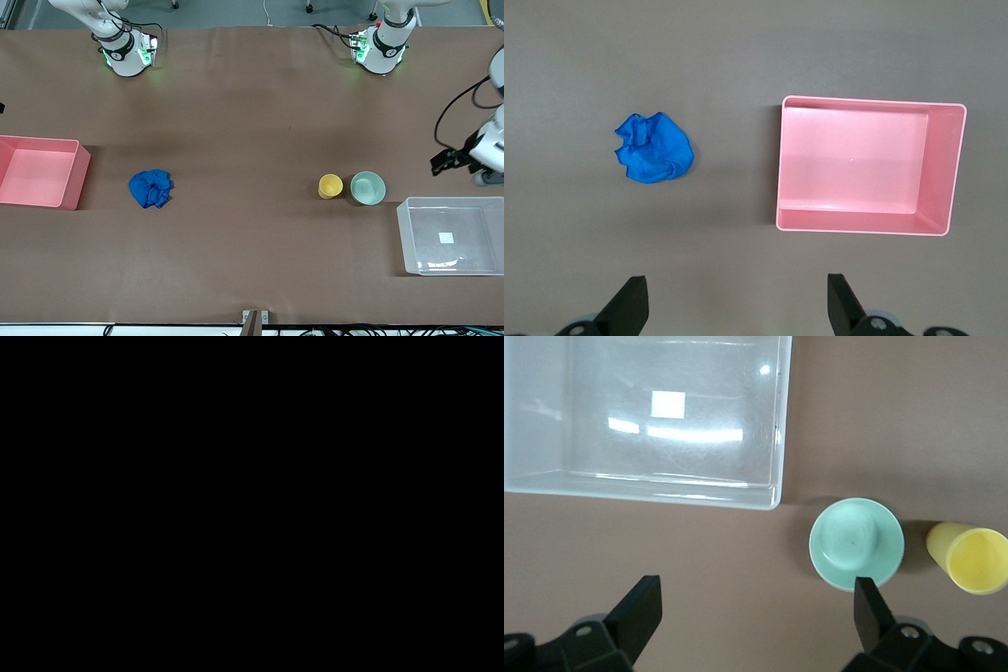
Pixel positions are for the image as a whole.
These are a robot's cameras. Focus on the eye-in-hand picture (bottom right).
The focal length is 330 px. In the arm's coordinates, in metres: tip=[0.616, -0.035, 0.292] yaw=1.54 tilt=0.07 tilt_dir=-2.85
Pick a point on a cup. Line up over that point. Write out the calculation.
Cup: at (975, 558)
Spot straight below the gripper: (775, 511)
Offset right in the image ~ 0.255 m
Offset up in the image ~ -0.059 m
Image right, in the arm's axes = (cos(yaw), sin(yaw)) = (cos(1.54), sin(1.54)) = (0.031, 1.000)
Image up, in the arm's axes = (-sin(yaw), cos(yaw)) = (-1.000, 0.031)
Move = offset right * image right + offset up * image up = 0.255 * (0.031, 1.000) + (-0.059) * (-1.000, 0.031) = (0.067, 0.253) m
Goal = tip + move = (0.616, -0.035) + (0.067, 0.253) = (0.683, 0.218) m
Distance to move = sqrt(0.067**2 + 0.253**2) = 0.262 m
Lined up to begin with (within 0.02 m)? 0.262 >= 0.02, so no
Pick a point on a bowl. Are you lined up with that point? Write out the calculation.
Bowl: at (855, 545)
Spot straight below the gripper: (775, 511)
Offset right in the image ~ 0.111 m
Offset up in the image ~ -0.049 m
Image right, in the arm's axes = (cos(yaw), sin(yaw)) = (cos(1.54), sin(1.54)) = (0.031, 1.000)
Image up, in the arm's axes = (-sin(yaw), cos(yaw)) = (-1.000, 0.031)
Move = offset right * image right + offset up * image up = 0.111 * (0.031, 1.000) + (-0.049) * (-1.000, 0.031) = (0.052, 0.109) m
Goal = tip + move = (0.616, -0.035) + (0.052, 0.109) = (0.668, 0.074) m
Distance to move = sqrt(0.052**2 + 0.109**2) = 0.121 m
Lined up (within 0.02 m)? 0.121 >= 0.02, so no
